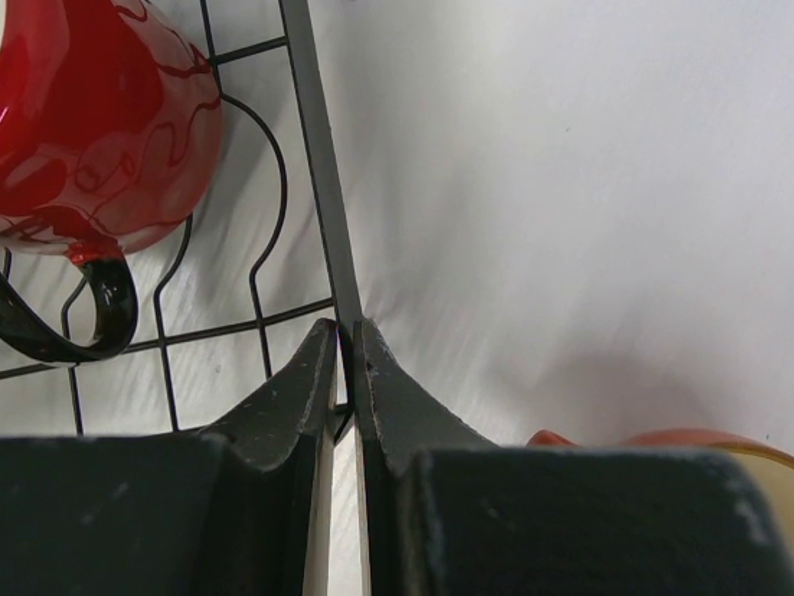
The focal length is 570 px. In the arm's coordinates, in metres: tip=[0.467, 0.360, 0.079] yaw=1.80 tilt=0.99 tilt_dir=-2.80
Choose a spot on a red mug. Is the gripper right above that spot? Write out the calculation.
Red mug: pixel (61, 120)
Spot straight below the gripper: (374, 326)
Offset right in the image ≈ -0.055 m
Offset up in the image ≈ 0.046 m
Image right, in the arm's axes = (cos(yaw), sin(yaw)) = (cos(1.80), sin(1.80)) = (-0.227, 0.974)
Image up, in the arm's axes = (-sin(yaw), cos(yaw)) = (-0.974, -0.227)
Move = offset right · image right + offset up · image up = -0.055 · (-0.227, 0.974) + 0.046 · (-0.974, -0.227) = (-0.032, -0.064) m
Goal = tip + move = (0.467, 0.360) + (-0.032, -0.064) = (0.435, 0.296) m
Length of the move = √((-0.032)² + (-0.064)²) = 0.072 m
Lined up (within 0.02 m)? 0.072 ≥ 0.02, so no
